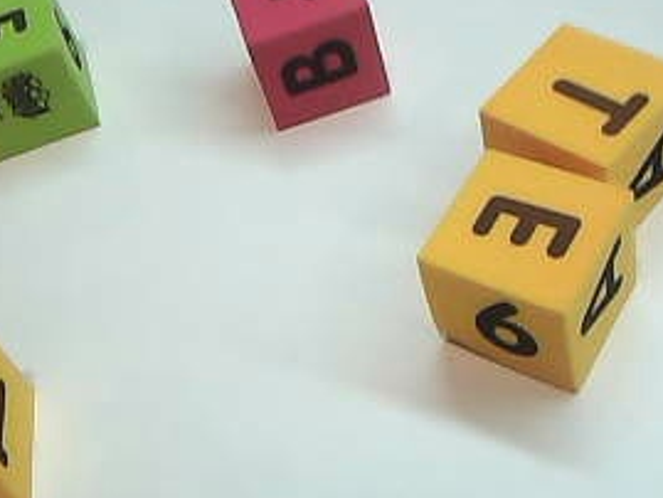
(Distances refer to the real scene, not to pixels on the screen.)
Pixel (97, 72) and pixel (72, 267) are 0.114 meters apart.
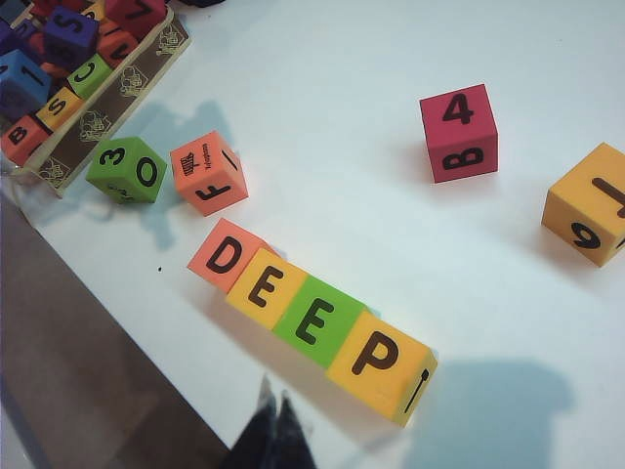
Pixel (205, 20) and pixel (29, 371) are 1.316 meters apart.
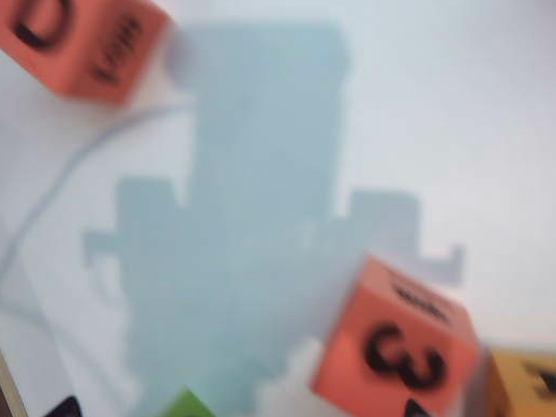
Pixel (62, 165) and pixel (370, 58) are 0.177 meters apart.
